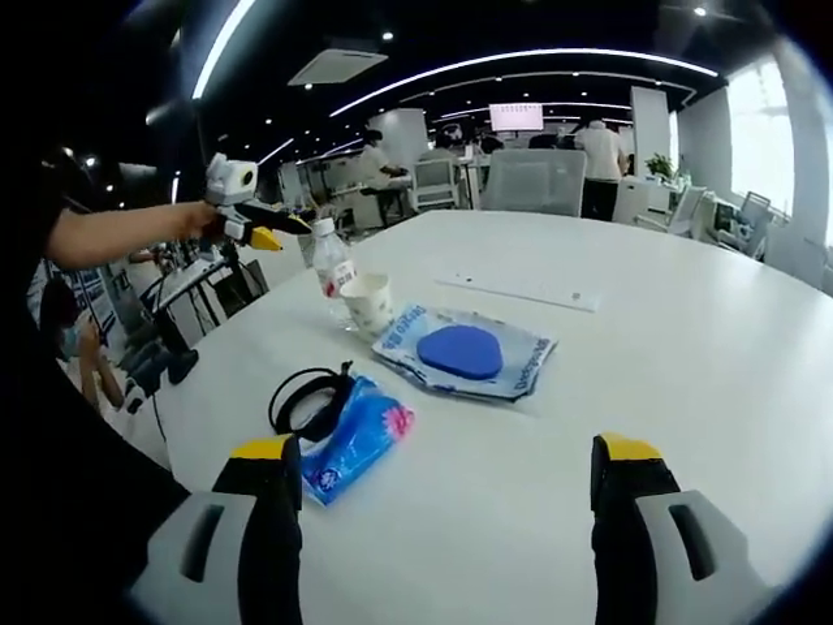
Q: If you scatter-plot the objects' pixel coordinates on matplotlib's default y-up axes without inverting them, which of the blue wipes pack at pixel <374, 422> or the bottle at pixel <333, 266> is plotted higher?
[A] the bottle
[B] the blue wipes pack
A: B
Q: Is it true that the paper cup at pixel <378, 318> is closer to the camera than the blue wipes pack at pixel <374, 422>?
[A] no
[B] yes
A: A
Q: If the two objects were actually the same size, which would look smaller in the image, the blue wipes pack at pixel <374, 422> or the bottle at pixel <333, 266>?
[A] the bottle
[B] the blue wipes pack
A: A
Q: If this image were a map with north pointing down, which of the blue wipes pack at pixel <374, 422> or the bottle at pixel <333, 266> would lie further north?
[A] the blue wipes pack
[B] the bottle
A: A
